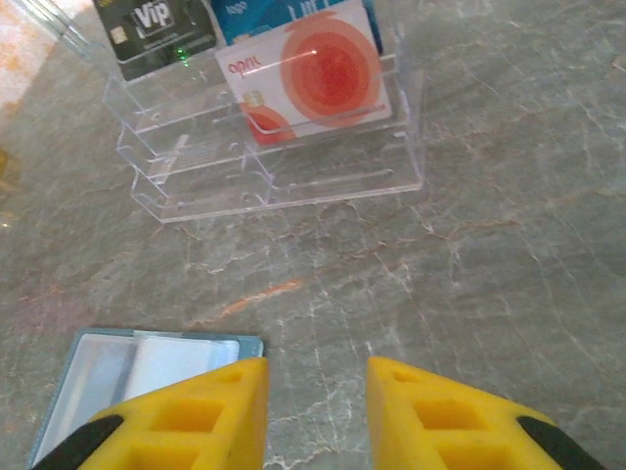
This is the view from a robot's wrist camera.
Input: How far back from the lens is the black card marked VIP near 156,24?
Output: Approximately 23.8 centimeters
Input: What is the distance between point 469,25 and the black card marked VIP near 156,24, measured point to point?
Output: Approximately 19.6 centimeters
Input: Give the depth of point 394,339 relative to the camera.
Output: Approximately 17.2 centimeters
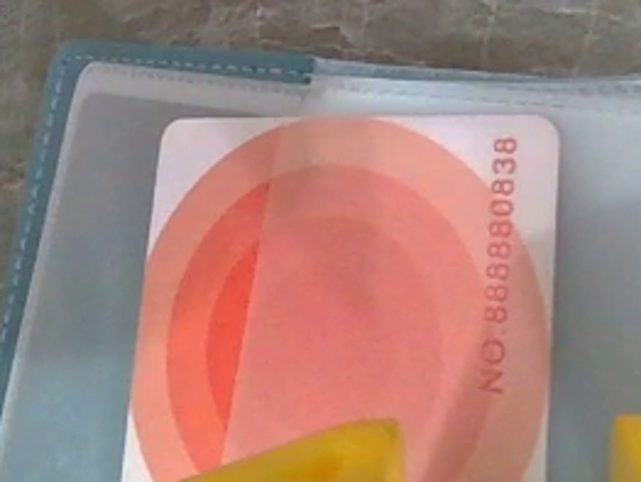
Input: How far back from the lens is point 583,126?
Output: Approximately 9.9 centimeters
Input: What is the distance between the pale card near 351,309 and point 583,126, measured point to point?
Output: Approximately 3.3 centimeters
Input: Give the depth of the pale card near 351,309 relative to the camera.
Output: Approximately 11.0 centimeters
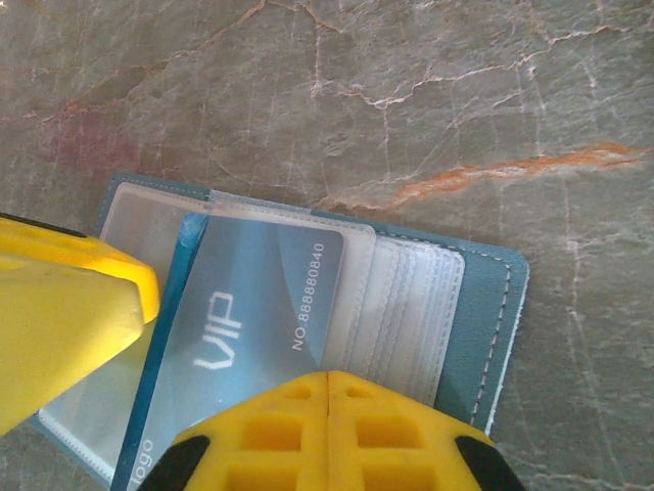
Input: How far back from the lens is the blue VIP card near 245,318?
Output: Approximately 10.6 centimeters
Input: What is the distance between the card holder near 489,307 and the blue VIP card near 245,318, measured point to point?
Output: Approximately 6.1 centimeters
Input: Give the depth of the card holder near 489,307 relative to the camera.
Output: Approximately 8.9 centimeters
